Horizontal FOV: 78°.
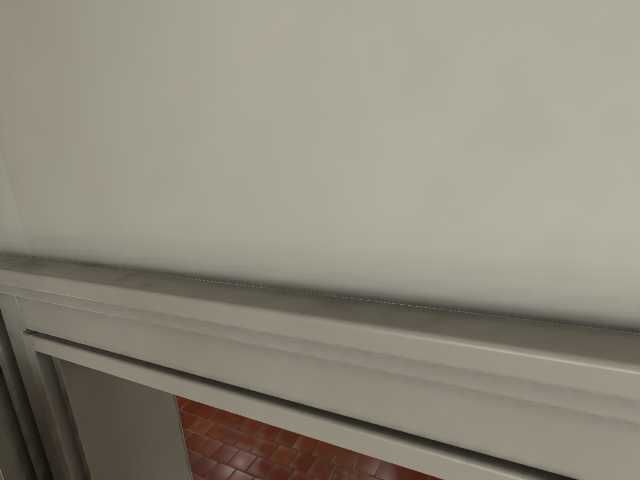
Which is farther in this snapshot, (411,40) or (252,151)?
(252,151)

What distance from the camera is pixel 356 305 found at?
188 mm

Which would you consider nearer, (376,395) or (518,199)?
(518,199)

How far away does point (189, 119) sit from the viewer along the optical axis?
0.713 ft

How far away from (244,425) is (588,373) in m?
3.412

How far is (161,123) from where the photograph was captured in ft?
0.747

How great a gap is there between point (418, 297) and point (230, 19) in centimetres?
15.9

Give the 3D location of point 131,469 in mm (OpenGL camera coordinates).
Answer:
(-203, -247, -428)

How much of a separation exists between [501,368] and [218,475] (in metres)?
3.082

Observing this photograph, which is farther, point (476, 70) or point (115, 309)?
point (115, 309)

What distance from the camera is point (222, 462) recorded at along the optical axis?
2.805 meters

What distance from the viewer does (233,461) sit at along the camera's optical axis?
9.200 ft

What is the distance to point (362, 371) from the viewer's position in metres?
0.195

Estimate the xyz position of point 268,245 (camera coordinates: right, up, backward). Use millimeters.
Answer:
(-28, -3, -215)

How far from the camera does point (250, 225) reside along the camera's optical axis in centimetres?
21.7

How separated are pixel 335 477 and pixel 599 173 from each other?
9.594 ft

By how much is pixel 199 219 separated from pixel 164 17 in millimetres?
108

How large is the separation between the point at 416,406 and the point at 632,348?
89mm

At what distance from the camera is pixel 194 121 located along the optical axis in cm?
21.6

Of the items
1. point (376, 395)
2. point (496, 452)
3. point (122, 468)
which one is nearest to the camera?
point (496, 452)

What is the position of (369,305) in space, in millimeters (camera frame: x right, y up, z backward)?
(23, -31, -186)

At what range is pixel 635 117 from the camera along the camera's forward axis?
13.0 centimetres

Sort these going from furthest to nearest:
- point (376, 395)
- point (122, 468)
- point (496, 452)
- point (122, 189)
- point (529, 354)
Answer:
point (122, 468), point (122, 189), point (376, 395), point (496, 452), point (529, 354)
